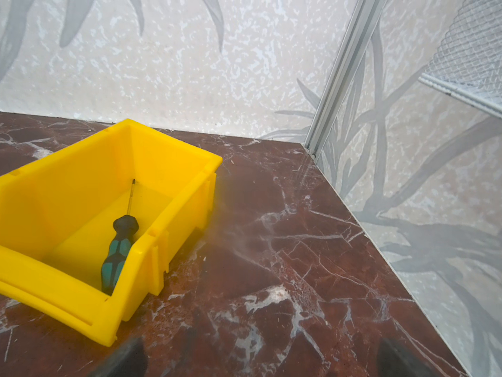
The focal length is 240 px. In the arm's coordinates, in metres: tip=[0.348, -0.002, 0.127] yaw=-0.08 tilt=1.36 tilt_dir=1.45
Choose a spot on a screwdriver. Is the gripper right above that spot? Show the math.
Screwdriver: at (118, 248)
Going straight down, the gripper lands: below the image
Gap right in the image ≈ -0.119 m
Gap up in the image ≈ 0.108 m
Image right, in the arm's axes = (cos(yaw), sin(yaw)) = (cos(-0.08), sin(-0.08)) = (0.997, -0.080)
Image up, in the arm's axes = (-sin(yaw), cos(yaw)) = (0.080, 0.997)
Move = gap right * image right + gap up * image up = -0.119 * (0.997, -0.080) + 0.108 * (0.080, 0.997) = (-0.110, 0.117) m
Target = tip + move = (0.348, -0.002) + (-0.110, 0.117) = (0.238, 0.115) m
Length of the move = sqrt((-0.110)^2 + 0.117^2) = 0.161 m
Lined up (within 0.02 m)? 0.161 >= 0.02, so no
